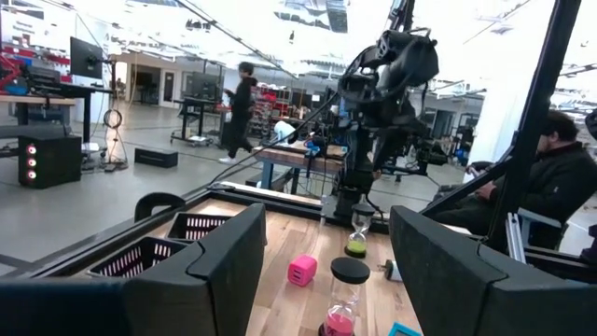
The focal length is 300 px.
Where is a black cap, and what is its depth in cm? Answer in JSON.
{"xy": [351, 271], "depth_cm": 34.2}
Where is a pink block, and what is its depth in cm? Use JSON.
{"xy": [303, 265], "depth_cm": 47.4}
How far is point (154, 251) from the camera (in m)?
0.436
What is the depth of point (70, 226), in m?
2.157
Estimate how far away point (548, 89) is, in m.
0.644
